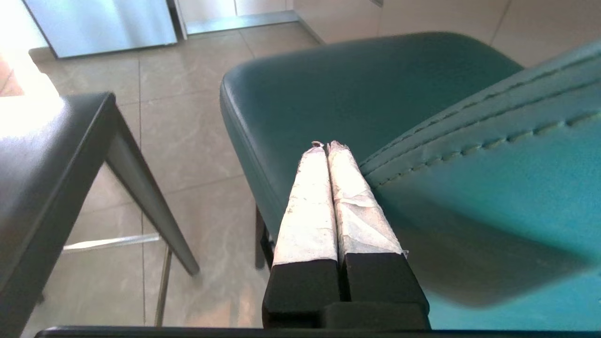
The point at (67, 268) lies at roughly 80.9 cm from the camera.
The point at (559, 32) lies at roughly 54.1 cm from the camera.
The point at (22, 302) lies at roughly 23.6 cm from the camera.
